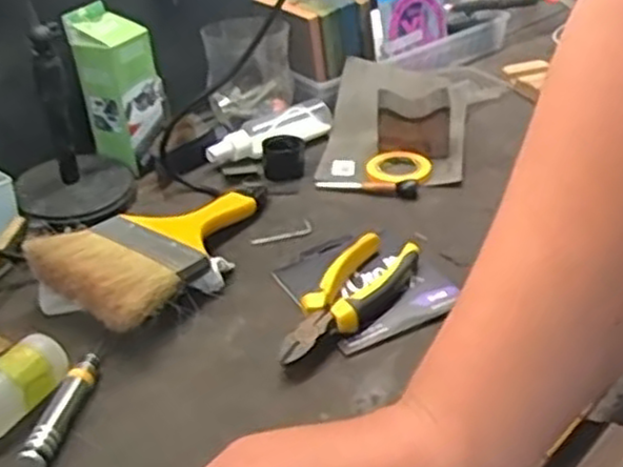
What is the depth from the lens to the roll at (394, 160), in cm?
73.6
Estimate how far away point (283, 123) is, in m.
0.781
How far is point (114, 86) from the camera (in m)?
0.715
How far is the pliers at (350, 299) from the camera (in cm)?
55.7
